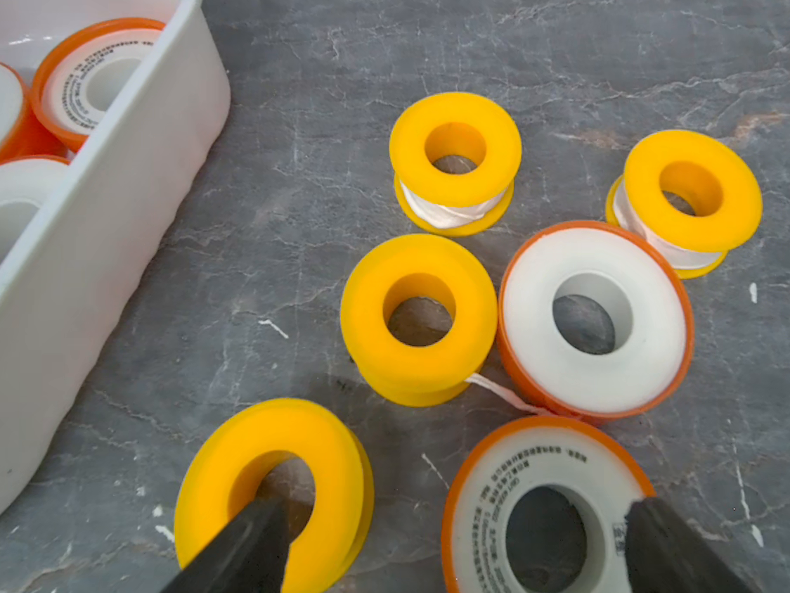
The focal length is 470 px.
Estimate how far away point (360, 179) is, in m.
0.228
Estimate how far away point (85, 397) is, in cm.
18.3
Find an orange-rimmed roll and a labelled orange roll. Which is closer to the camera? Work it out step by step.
Orange-rimmed roll: at (583, 259), depth ≈ 18.8 cm
Labelled orange roll: at (86, 68), depth ≈ 21.9 cm
Depths: 18.8 < 21.9
Closer: orange-rimmed roll
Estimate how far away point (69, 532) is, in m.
0.164
